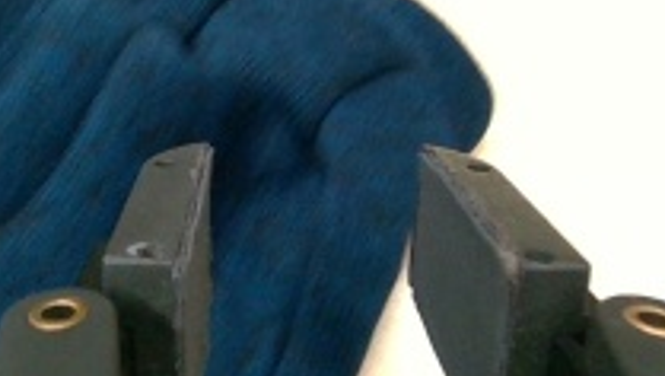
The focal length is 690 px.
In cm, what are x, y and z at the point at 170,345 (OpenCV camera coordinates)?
(-1.8, 1.7, 7.4)

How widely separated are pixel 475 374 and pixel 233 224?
0.095 m

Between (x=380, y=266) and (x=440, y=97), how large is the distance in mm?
48

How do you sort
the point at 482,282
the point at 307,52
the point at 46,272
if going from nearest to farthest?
the point at 482,282 → the point at 46,272 → the point at 307,52

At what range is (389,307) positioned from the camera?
0.533 ft

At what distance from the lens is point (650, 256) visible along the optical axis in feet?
0.560

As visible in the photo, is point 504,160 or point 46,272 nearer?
point 46,272

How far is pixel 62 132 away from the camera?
164 mm

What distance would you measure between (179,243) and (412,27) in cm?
12.6

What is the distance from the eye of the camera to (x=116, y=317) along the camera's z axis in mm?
69

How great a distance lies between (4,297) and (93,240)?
2.4 cm

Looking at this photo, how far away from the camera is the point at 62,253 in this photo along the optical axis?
156mm

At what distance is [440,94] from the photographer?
0.588 feet

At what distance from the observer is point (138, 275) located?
0.235ft

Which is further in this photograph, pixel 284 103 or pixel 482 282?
pixel 284 103

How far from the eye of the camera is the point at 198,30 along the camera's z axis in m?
0.182

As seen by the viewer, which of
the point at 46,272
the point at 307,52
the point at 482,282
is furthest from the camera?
the point at 307,52

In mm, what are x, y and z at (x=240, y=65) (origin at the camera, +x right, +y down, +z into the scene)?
(-24, -31, 172)

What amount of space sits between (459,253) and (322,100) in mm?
93

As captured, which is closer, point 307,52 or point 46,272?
point 46,272

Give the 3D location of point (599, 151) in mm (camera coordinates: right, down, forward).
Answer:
(66, -10, 182)

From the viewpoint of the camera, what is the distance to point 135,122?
16.3cm

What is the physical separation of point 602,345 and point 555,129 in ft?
0.399
